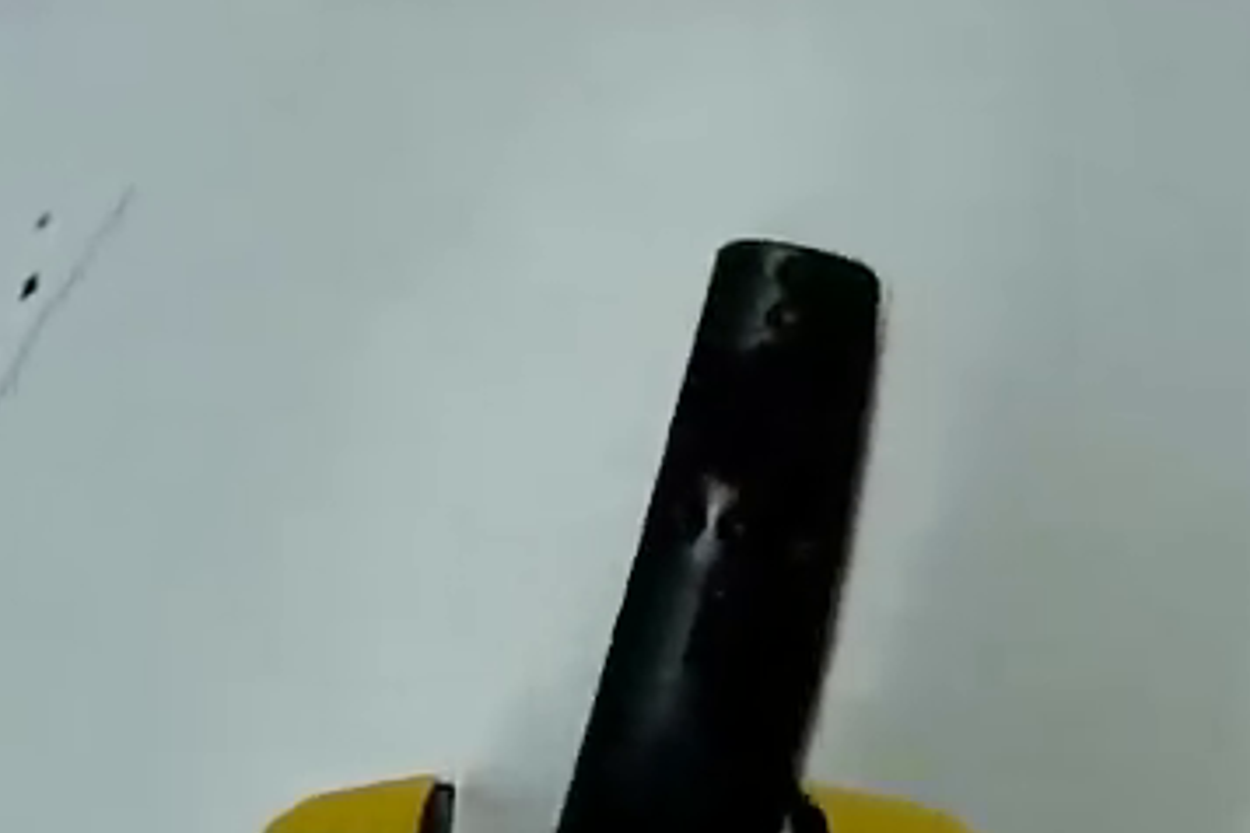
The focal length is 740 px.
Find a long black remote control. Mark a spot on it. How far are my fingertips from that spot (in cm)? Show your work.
Where the fingertips would meet: at (615, 703), depth ≈ 12.4 cm
Long black remote control: at (684, 782), depth ≈ 12.1 cm
Forward = object depth - fingertip depth = 12.1 - 12.4 = -0.3 cm
Right of the fingertips ≈ 1.2 cm
Down from the fingertips ≈ 1.4 cm
Straight-line distance = √(forward² + right² + down²) = √((-0.3)² + 1.2² + 1.4²) = 1.9 cm
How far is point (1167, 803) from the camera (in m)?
0.115
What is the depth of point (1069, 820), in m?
0.118
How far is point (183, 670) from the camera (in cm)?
14.5
